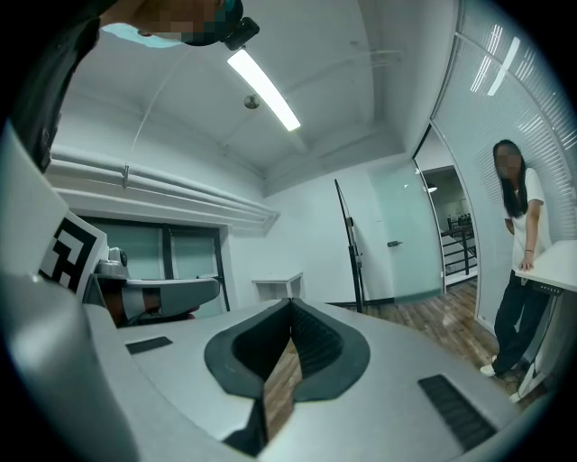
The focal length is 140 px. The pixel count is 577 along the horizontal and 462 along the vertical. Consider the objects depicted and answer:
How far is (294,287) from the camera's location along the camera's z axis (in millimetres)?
2685

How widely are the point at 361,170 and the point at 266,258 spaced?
2.640 metres

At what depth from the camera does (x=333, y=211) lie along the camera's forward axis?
241.8 centimetres

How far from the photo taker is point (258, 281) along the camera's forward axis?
2372mm

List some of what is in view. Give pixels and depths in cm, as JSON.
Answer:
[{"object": "whiteboard", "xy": [351, 255], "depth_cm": 99.0}]

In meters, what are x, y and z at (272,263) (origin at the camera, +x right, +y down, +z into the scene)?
(-0.390, 0.721, 2.959)

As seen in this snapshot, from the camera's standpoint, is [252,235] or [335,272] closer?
[335,272]

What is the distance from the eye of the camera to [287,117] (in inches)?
58.08

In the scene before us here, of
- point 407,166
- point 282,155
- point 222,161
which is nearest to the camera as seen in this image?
point 407,166

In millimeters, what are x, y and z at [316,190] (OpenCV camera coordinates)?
(521, -795, 2589)

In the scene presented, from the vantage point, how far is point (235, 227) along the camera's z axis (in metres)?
2.415

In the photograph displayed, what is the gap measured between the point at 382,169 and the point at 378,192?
454 mm

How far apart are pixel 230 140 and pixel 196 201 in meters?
1.327

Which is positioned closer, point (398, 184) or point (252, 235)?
point (398, 184)

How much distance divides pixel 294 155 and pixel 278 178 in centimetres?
65.7

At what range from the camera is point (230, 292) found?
6.963ft

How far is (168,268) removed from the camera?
1.474 metres

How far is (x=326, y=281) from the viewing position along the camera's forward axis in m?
2.390
